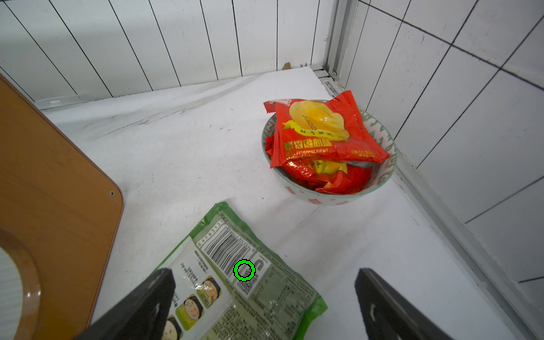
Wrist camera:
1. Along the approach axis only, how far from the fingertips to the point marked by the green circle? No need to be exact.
Around 40 millimetres forward.
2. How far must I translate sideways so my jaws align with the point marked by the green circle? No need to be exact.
18 millimetres left, more or less.
